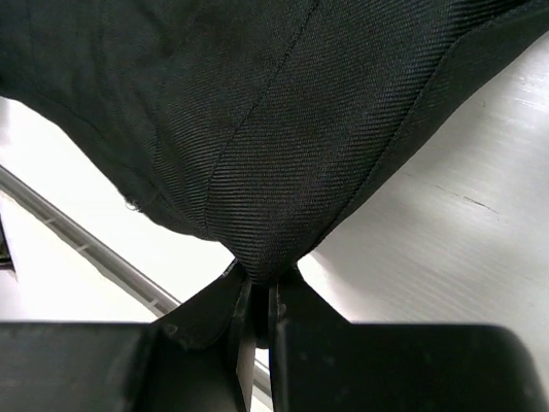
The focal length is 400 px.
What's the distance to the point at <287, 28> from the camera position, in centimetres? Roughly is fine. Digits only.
14
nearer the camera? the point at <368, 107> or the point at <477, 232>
point at <368, 107>
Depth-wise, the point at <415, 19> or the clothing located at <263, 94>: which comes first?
point at <415, 19>
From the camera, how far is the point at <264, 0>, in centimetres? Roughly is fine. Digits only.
15
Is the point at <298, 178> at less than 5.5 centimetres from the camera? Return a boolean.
false
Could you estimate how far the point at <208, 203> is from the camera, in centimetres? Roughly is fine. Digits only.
14
